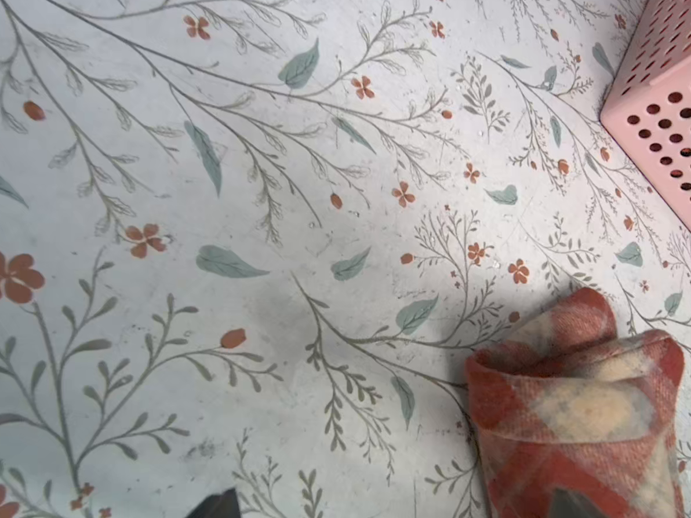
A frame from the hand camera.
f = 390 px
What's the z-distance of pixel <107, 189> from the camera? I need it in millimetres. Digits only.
181

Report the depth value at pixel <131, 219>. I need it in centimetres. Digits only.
18.2

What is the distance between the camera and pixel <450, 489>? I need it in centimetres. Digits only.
20.0

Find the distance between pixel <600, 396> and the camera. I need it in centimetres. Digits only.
17.2

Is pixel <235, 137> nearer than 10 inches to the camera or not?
yes

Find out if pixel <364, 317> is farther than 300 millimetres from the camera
no

